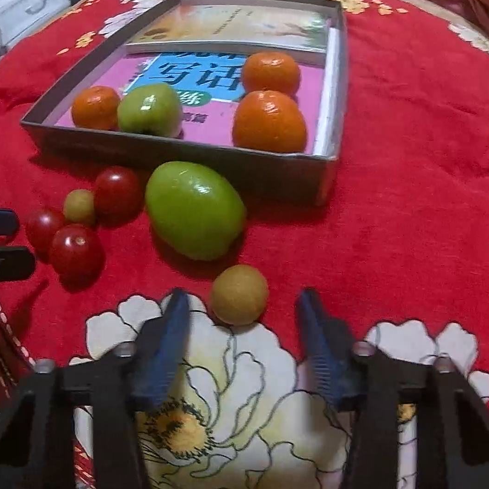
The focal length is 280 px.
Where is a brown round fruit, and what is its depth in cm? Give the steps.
Location: (239, 293)
Opposite edges: (239, 265), (239, 325)
Span in the image = 325 - 265 = 60 px
Physical span ~ 2.6 cm
Distance = focal length * physical span / span in the image = 280 * 2.6 / 60 = 12.1 cm
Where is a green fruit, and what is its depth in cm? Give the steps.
Location: (196, 211)
Opposite edges: (166, 243), (218, 174)
Span in the image = sqrt((218 - 166)**2 + (243 - 174)**2) = 86 px
Physical span ~ 4.0 cm
Distance = focal length * physical span / span in the image = 280 * 4.0 / 86 = 13.0 cm
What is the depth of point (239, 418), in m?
0.097
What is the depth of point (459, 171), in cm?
15.7
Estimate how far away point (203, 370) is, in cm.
11.0
